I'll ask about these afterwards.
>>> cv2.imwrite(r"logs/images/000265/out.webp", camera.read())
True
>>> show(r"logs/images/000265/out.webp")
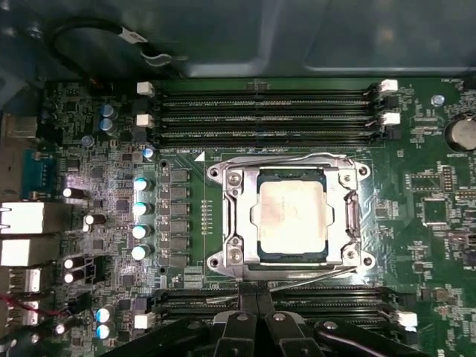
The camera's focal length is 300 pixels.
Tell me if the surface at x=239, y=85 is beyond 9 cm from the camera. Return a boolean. True
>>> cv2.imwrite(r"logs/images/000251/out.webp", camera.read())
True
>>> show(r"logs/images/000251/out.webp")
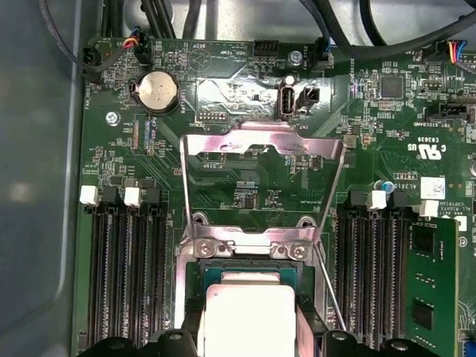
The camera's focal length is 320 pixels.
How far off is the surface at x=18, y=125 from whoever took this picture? 11.7 cm.
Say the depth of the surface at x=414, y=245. 15.3 cm.
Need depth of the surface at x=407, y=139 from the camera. 16.8 cm.
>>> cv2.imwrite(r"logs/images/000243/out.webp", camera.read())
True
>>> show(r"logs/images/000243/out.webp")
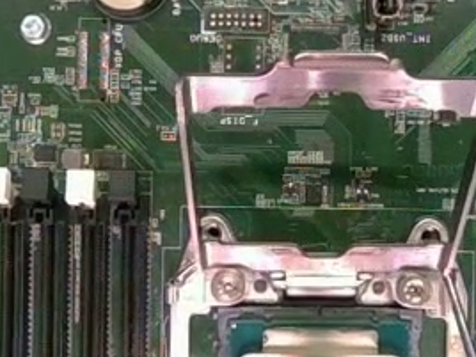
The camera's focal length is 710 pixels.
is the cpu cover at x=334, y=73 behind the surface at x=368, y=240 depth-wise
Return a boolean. False
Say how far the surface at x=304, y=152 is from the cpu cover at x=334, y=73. 5.3 cm.
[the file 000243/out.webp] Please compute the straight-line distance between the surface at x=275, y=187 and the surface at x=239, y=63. 3.3 cm.
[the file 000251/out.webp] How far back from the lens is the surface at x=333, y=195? 16.5 cm.
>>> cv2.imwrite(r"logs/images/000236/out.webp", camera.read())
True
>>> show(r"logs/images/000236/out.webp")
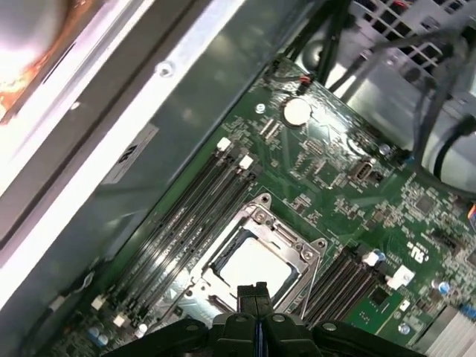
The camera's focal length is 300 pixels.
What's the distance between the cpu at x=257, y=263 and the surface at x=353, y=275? 7.5 cm.
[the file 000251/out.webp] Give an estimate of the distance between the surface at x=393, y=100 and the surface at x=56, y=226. 18.2 cm.
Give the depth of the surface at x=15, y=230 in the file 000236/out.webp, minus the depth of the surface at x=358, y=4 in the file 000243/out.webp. -10.1 cm.
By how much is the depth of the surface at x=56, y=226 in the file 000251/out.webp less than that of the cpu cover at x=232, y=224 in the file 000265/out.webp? 3.2 cm.
